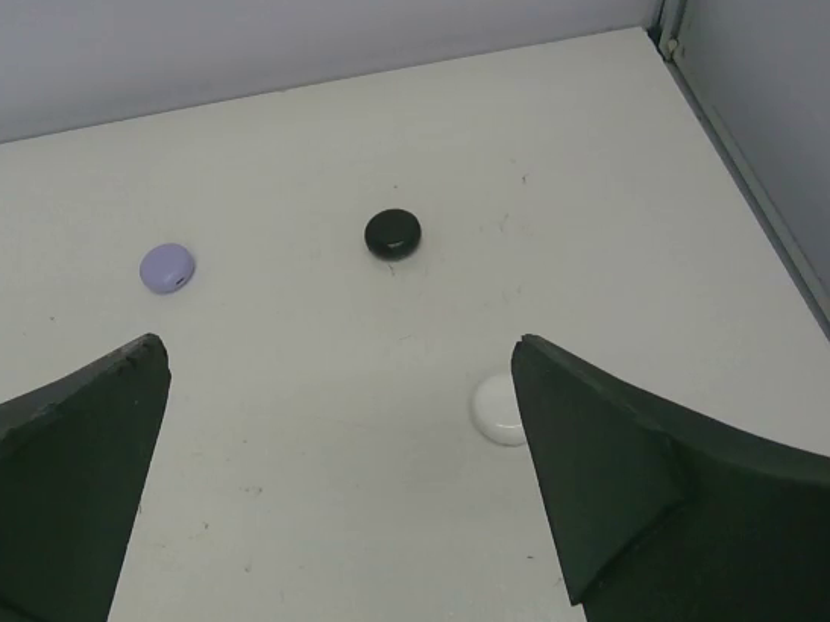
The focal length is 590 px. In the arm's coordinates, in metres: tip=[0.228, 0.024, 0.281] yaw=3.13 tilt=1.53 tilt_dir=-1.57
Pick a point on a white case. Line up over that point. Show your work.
White case: pixel (496, 411)
Spot straight below the gripper: (432, 568)
Gap right in the image ~ 0.053 m
Gap up in the image ~ 0.094 m
Image right, in the arm's axes = (cos(yaw), sin(yaw)) = (cos(3.13), sin(3.13)) = (-1.000, 0.012)
Image up, in the arm's axes = (-sin(yaw), cos(yaw)) = (-0.012, -1.000)
Move = gap right * image right + gap up * image up = 0.053 * (-1.000, 0.012) + 0.094 * (-0.012, -1.000) = (-0.054, -0.093) m
Goal = tip + move = (0.228, 0.024) + (-0.054, -0.093) = (0.174, -0.069) m
Length of the move = sqrt((-0.054)**2 + (-0.093)**2) = 0.108 m
Lined up already (within 0.02 m)? 0.108 >= 0.02, so no
